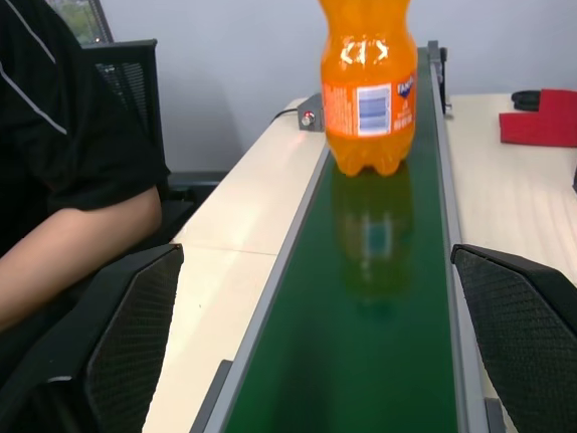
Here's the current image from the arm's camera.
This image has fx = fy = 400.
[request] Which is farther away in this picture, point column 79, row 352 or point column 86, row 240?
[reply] point column 86, row 240
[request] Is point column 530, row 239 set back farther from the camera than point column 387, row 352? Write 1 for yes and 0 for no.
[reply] 1
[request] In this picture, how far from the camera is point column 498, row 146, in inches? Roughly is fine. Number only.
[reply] 18
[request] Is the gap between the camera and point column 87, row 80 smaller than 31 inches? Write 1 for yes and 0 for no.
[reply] 1
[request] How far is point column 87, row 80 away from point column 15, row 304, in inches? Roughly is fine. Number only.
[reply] 10
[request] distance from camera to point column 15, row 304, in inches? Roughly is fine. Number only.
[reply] 16
